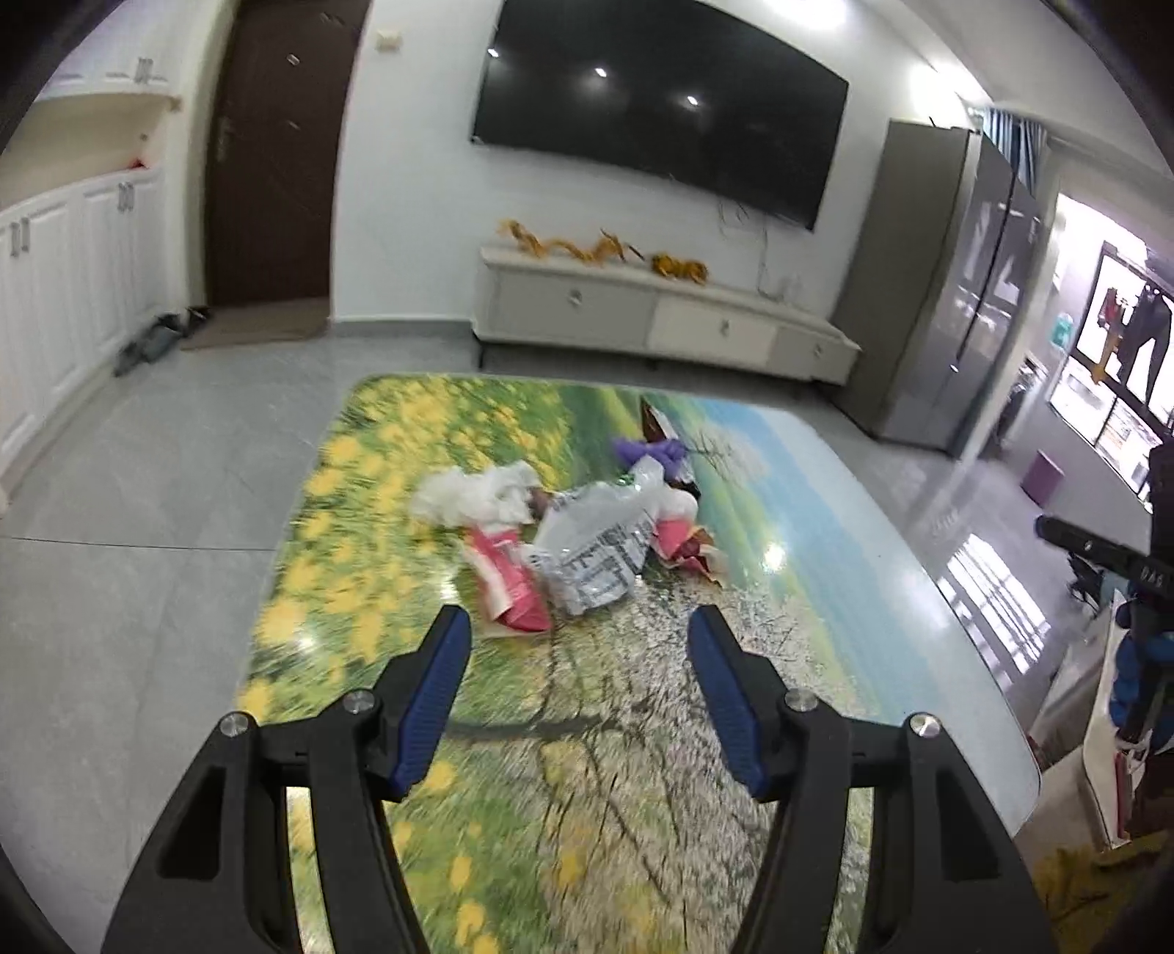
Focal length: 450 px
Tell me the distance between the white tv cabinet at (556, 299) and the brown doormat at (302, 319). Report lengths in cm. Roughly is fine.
126 cm

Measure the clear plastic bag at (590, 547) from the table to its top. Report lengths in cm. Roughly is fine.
5 cm

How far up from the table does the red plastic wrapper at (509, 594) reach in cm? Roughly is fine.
3 cm

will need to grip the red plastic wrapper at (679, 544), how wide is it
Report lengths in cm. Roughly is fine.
3 cm

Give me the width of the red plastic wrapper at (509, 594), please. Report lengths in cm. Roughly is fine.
3 cm

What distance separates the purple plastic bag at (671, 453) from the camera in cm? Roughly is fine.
34 cm

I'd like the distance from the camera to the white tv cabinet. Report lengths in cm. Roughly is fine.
145 cm

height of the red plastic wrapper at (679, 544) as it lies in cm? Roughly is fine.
3 cm

